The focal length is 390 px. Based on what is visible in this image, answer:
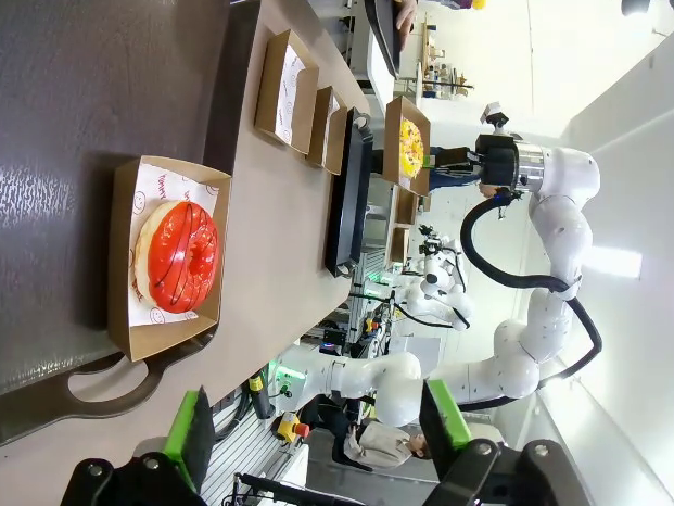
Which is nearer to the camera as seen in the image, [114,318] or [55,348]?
[55,348]

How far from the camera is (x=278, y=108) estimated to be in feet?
1.523

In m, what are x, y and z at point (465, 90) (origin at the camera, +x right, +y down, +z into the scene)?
(1.420, -1.798, 3.957)

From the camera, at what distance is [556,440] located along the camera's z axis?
2.561 m

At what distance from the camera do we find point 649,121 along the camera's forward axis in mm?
1850

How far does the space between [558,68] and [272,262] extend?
14.530 feet

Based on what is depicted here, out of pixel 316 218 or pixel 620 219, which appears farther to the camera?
pixel 620 219

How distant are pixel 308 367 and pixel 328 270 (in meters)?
0.285

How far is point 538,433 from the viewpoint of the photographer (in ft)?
9.804

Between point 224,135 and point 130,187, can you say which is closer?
point 130,187

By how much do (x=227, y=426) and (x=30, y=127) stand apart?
772mm

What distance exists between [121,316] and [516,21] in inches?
190.33

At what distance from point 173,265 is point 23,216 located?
4.92 inches

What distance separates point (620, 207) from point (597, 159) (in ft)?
2.010

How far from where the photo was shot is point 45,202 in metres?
0.193

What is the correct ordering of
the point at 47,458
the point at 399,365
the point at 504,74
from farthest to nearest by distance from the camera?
the point at 504,74 → the point at 399,365 → the point at 47,458

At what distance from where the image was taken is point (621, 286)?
7.078 ft

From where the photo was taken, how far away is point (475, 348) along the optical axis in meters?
4.086

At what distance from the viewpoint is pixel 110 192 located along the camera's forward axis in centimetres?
25.1

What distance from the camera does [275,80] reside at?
1.470 feet

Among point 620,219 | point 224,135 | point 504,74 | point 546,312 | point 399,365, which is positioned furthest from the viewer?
point 504,74

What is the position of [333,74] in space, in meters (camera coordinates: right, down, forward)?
(-0.005, -0.376, 0.772)

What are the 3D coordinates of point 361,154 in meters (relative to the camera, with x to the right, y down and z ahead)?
(0.067, -0.260, 1.020)
